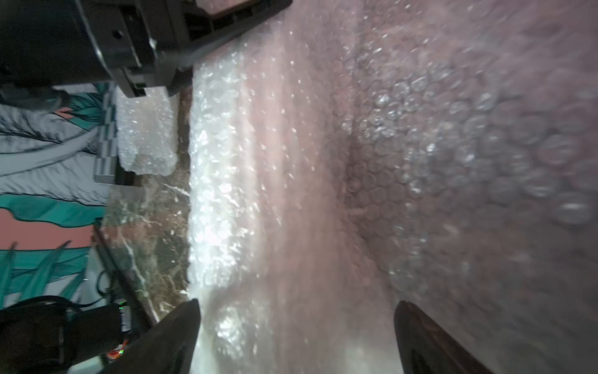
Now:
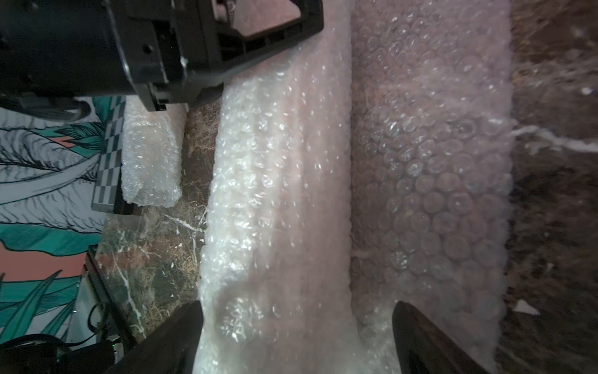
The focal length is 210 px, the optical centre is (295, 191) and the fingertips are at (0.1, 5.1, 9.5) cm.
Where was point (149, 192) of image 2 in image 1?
[147, 161]
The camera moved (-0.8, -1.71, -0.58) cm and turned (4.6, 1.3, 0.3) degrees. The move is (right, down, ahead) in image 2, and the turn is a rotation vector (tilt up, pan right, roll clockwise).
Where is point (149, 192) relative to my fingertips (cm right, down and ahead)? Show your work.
In image 1: (147, 161)
Lens distortion: small, but non-square pixels can throw off triangulation
Depth ≈ 26.8 cm
Right of the camera ≈ -18.8 cm
Down from the camera ≈ 0.1 cm
From the fingertips = (right, down, depth) − fingertips = (-18.8, 0.1, 26.8) − (0.1, 5.1, 9.5) = (-18.9, -5.0, 17.3) cm
If I closed now, would that point be between the fingertips? no
